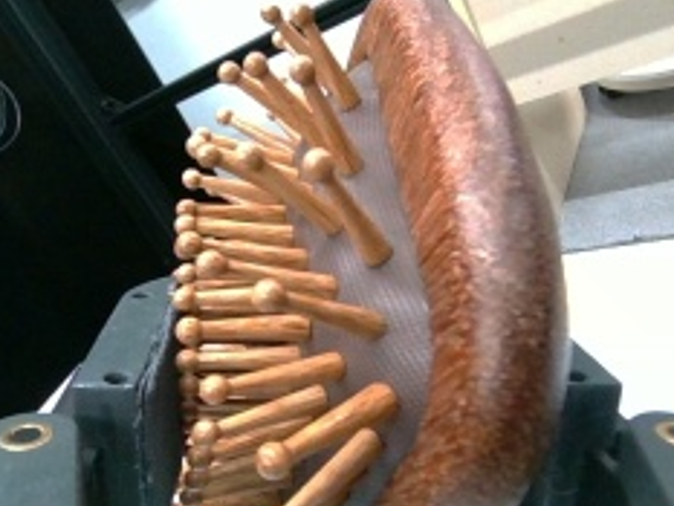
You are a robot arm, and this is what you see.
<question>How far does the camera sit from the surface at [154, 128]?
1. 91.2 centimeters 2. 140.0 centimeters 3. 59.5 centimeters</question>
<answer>2.</answer>
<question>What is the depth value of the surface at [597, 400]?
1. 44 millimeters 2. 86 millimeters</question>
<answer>2.</answer>
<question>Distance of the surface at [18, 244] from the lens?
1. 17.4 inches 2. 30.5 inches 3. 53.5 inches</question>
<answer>3.</answer>
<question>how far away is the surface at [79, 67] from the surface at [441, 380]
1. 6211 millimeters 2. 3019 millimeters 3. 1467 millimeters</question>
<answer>3.</answer>
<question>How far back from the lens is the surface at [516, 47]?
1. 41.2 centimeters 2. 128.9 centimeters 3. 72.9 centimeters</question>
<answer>2.</answer>
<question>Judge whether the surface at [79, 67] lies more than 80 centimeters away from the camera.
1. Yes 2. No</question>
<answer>1.</answer>
